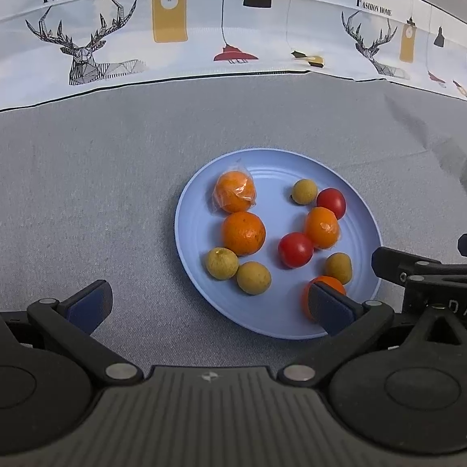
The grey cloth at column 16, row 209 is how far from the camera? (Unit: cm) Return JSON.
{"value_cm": 26.4}
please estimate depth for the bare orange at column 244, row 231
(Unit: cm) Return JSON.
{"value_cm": 24.9}
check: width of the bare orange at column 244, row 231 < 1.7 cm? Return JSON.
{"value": false}
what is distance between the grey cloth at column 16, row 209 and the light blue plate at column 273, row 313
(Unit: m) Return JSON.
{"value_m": 0.267}
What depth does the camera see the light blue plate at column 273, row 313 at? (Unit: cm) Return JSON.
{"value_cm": 23.4}
